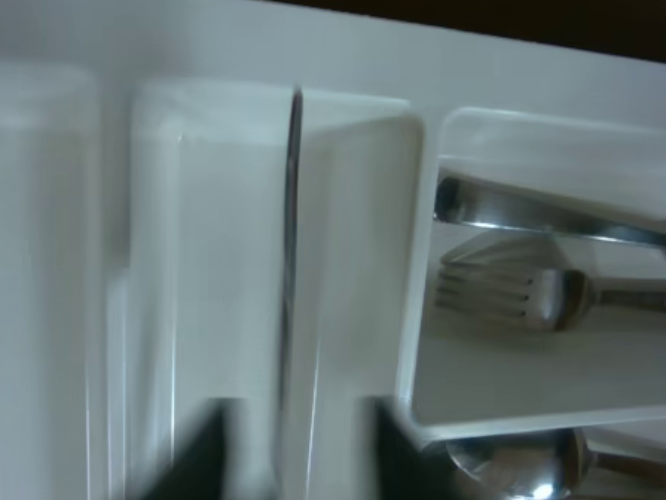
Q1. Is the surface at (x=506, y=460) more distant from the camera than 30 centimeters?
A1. nope

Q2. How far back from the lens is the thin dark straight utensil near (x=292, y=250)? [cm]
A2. 18.0

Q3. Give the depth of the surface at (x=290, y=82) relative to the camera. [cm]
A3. 12.1

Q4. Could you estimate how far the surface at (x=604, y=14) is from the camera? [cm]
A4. 20.0

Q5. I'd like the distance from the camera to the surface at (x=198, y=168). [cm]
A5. 16.4

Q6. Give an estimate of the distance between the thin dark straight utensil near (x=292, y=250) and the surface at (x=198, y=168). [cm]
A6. 4.5

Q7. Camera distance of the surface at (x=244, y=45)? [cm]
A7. 11.6

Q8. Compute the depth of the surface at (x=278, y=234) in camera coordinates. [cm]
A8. 17.8

